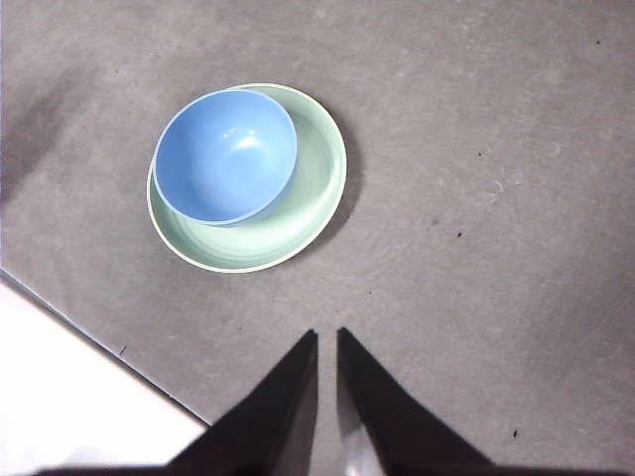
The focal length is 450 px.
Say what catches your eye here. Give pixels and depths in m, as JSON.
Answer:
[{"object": "plate", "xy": [316, 178], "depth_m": 0.436}, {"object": "bowl", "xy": [226, 155], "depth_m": 0.460}]

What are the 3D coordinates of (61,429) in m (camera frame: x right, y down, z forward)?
(-0.243, 0.178, 0.411)

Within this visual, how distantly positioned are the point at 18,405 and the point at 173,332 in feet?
0.539

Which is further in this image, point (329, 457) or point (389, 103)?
point (389, 103)

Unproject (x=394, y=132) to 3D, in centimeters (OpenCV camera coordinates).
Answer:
(6.9, -10.5, 44.9)

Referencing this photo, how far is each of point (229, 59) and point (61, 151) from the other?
0.719 feet

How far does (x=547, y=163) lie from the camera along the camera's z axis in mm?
413

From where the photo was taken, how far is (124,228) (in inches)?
18.47

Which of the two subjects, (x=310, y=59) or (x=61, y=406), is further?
(x=310, y=59)

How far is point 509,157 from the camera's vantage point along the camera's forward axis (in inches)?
16.55

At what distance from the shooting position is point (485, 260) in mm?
395

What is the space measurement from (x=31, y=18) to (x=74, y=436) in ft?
1.756

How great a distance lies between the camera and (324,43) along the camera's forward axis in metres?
0.498

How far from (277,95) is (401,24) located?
15.7 centimetres

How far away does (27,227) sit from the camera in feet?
1.603

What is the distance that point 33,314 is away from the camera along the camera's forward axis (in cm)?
45.3

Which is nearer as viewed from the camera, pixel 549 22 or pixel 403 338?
pixel 403 338

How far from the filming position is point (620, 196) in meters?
0.393
